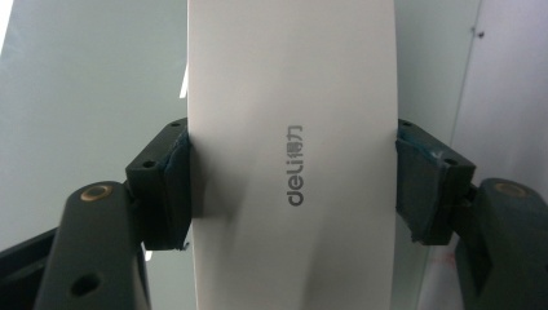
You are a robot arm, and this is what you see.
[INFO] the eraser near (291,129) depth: 8.4 cm
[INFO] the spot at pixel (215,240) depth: 8.9 cm
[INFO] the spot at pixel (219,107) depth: 8.5 cm
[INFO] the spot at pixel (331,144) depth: 8.4 cm
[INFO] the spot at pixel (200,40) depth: 8.7 cm
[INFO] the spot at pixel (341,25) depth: 8.1 cm
